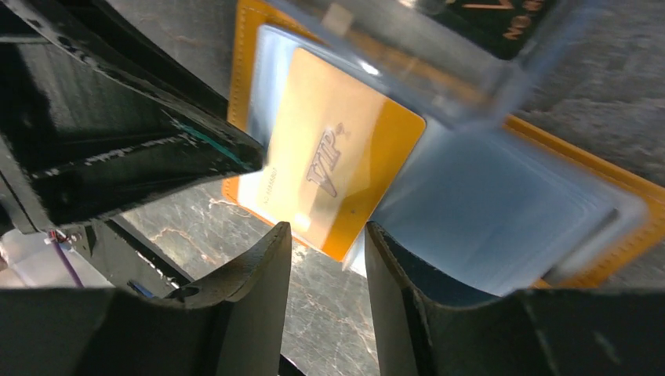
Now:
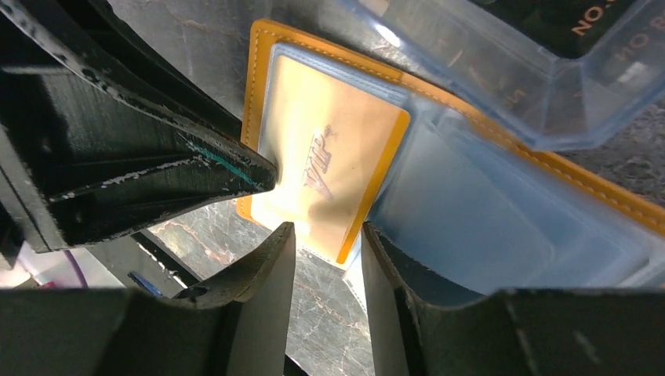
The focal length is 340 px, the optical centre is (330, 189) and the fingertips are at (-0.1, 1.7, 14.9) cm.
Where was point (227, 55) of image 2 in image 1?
[215, 67]
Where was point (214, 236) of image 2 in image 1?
[209, 240]
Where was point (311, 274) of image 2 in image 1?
[302, 272]
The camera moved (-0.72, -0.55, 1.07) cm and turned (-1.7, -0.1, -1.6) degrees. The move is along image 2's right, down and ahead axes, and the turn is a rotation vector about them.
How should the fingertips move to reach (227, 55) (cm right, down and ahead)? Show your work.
Same point in image 1: (215, 67)
Lens distortion: small
Corrected for the turn = (215, 67) rotated by (1.7, 0.1, 1.6) degrees = (218, 52)
Disparity in x = 218 - 227 = -9 px, too small to triangulate
Estimated depth: about 15.4 cm
Right of the camera = (x - centre x) * depth / focal length = (227 - 330) * 15.4 / 340 = -4.7 cm
Down from the camera = (y - centre y) * depth / focal length = (55 - 189) * 15.4 / 340 = -6.1 cm
Offset = (right, down, depth) - fingertips = (-4.7, -6.1, 15.4) - (-0.1, 1.7, 14.9) = (-4.6, -7.8, 0.5) cm
Between the fingers? no
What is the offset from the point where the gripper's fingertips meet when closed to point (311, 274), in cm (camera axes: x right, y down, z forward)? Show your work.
Same point in image 1: (302, 272)
Lens distortion: small
Corrected for the turn = (302, 272) rotated by (1.7, 0.1, 1.6) degrees = (301, 261)
Disparity in y = 261 - 274 = -13 px
Pixels from centre = 261 - 189 = 72 px
Depth = (focal length * move down - pixels from centre * move ahead) / disparity = (340 * (-0.55) - 72 * 1.07) / (-13) = (-187 - 77.04) / (-13) = -264.04 / (-13) = 20.3 cm
Right of the camera = (x - centre x) * depth / focal length = (311 - 330) * 20.3 / 340 = -1.1 cm
Down from the camera = (y - centre y) * depth / focal length = (274 - 189) * 20.3 / 340 = 5.1 cm
Offset = (right, down, depth) - fingertips = (-1.1, 5.1, 20.3) - (-0.1, 1.7, 14.9) = (-1.0, 3.4, 5.4) cm
Between the fingers? no
